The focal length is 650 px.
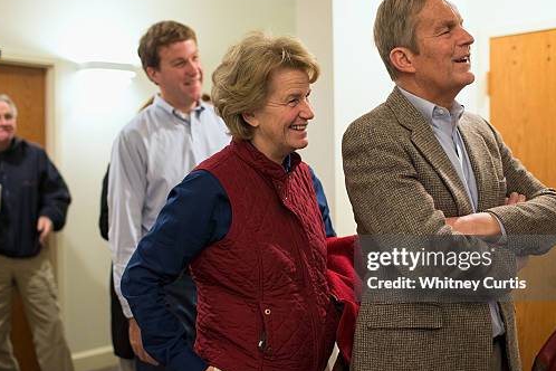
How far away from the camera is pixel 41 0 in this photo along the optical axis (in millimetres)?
4389

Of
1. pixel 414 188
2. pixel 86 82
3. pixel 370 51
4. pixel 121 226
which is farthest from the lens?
pixel 86 82

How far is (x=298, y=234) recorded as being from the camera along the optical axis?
140cm

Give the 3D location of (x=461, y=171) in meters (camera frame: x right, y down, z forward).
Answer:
(0.39, -0.03, 1.37)

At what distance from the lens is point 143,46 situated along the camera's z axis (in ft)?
7.39

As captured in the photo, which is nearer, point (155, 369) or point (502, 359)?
point (502, 359)

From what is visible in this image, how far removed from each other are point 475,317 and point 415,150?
36 cm

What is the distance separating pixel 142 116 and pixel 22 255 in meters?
2.04

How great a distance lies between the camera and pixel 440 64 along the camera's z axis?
1379 mm

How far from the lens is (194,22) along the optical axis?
17.2 feet

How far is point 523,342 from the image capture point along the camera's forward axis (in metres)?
2.66

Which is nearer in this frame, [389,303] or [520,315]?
[389,303]

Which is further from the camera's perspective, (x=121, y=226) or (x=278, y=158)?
(x=121, y=226)

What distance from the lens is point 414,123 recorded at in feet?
4.46

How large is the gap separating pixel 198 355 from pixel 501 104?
2179 millimetres

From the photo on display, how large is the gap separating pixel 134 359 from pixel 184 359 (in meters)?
1.24

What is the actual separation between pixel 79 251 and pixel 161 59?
2.80 meters

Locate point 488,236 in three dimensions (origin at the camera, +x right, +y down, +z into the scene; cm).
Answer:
(42, 10, 128)

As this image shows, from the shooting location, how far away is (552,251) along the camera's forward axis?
4.82 ft

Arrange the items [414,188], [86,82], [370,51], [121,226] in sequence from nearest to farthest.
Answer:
1. [414,188]
2. [121,226]
3. [370,51]
4. [86,82]

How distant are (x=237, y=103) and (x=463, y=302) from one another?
2.05 ft

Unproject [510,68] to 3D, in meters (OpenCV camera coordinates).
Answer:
(1.08, -0.54, 3.02)

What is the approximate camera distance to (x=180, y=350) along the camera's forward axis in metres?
1.39
